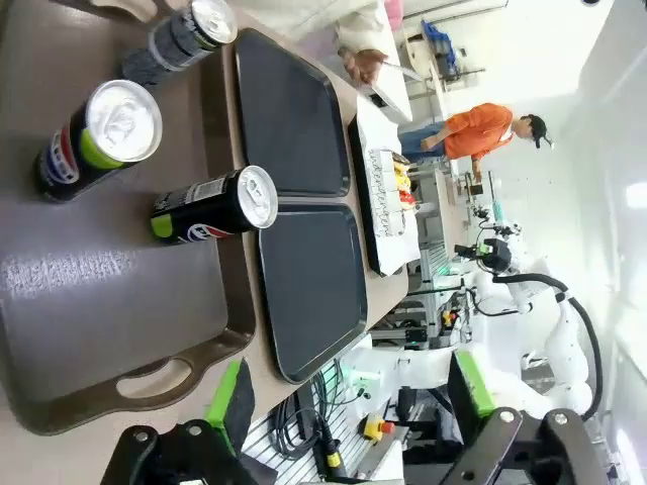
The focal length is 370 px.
Q1. Planning a pinch grasp: is one of the cans narrower than the 0.03 metres finger gap?
A1. nope

Q2. distance camera the cans
Roughly is fine.
A2. 0.27 metres

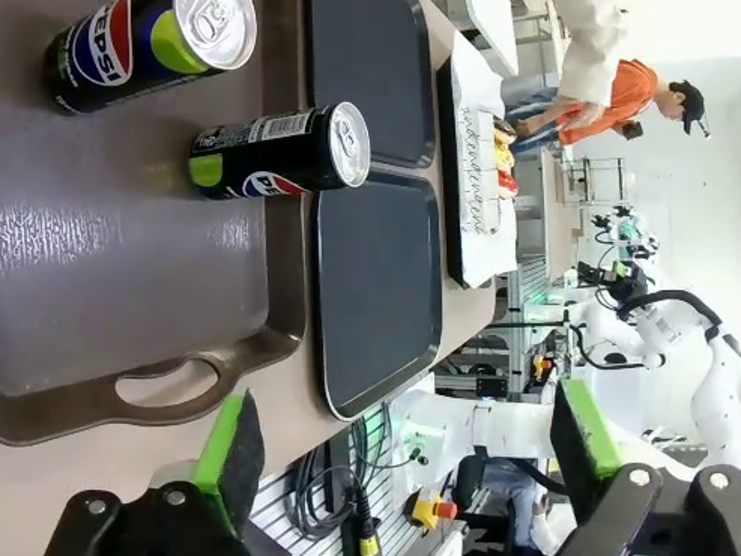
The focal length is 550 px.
Q3. distance camera the cans
Roughly is fine.
A3. 0.31 metres

